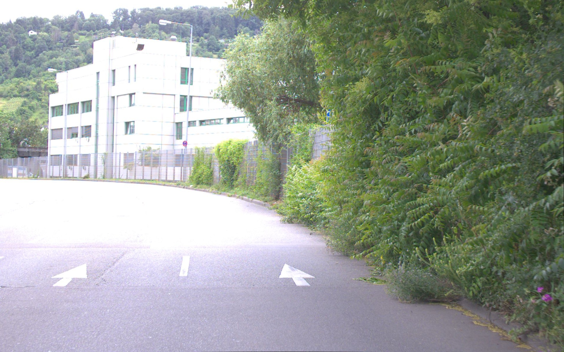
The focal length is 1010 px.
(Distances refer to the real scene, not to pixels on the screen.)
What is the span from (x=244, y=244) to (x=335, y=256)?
3141mm

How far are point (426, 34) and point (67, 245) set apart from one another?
988 cm

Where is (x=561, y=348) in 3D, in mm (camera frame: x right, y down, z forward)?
(2187, 1363, 7814)

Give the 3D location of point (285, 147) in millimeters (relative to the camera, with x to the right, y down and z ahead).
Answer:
(227, -964, 39165)

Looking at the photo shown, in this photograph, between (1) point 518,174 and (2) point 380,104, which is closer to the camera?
(1) point 518,174

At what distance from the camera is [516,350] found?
8.54m

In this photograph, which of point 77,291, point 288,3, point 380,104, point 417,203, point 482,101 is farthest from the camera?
point 288,3

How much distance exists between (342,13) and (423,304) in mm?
5597

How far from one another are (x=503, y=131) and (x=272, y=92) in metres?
28.2

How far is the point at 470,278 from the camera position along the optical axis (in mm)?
10066

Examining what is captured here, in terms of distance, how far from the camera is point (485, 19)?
12.5 metres

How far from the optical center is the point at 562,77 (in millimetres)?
7108

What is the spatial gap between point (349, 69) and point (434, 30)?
131 inches

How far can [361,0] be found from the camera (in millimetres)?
14311

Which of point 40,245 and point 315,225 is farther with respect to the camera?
point 315,225

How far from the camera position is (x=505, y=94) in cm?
925

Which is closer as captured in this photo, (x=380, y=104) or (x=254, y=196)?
(x=380, y=104)

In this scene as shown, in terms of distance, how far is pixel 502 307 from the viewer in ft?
32.4

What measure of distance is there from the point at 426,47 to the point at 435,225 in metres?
2.24

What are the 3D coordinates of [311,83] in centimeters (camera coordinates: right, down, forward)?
(118, -332, 3758)

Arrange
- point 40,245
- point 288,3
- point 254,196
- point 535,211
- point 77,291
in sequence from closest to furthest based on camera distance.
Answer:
point 535,211
point 77,291
point 288,3
point 40,245
point 254,196

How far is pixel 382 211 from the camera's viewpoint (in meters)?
12.8

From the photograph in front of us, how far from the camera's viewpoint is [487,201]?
9.54 metres
